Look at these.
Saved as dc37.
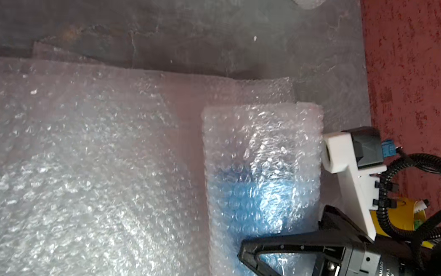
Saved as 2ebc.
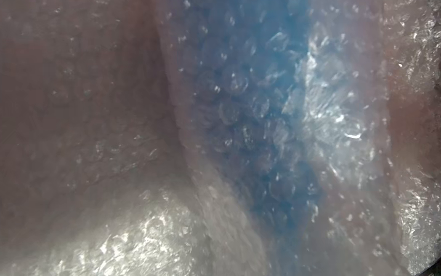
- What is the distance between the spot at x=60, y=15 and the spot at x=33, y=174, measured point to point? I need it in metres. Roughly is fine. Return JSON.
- {"result_m": 0.07}
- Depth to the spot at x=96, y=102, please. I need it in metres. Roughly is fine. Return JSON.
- {"result_m": 0.14}
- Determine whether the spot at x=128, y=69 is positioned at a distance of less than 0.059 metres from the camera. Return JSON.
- {"result": false}
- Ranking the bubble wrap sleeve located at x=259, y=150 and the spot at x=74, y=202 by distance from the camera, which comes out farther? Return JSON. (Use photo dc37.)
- {"result": "spot at x=74, y=202"}
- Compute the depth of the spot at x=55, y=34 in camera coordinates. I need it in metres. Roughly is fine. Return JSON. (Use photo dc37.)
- {"result_m": 0.27}
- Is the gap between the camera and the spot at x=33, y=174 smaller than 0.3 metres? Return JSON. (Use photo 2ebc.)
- {"result": true}
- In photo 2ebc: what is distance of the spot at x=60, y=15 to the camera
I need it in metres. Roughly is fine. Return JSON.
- {"result_m": 0.13}
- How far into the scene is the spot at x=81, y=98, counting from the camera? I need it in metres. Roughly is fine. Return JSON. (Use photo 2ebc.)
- {"result_m": 0.14}
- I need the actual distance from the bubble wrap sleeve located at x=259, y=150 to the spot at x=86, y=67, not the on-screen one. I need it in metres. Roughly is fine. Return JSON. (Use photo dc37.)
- {"result_m": 0.17}
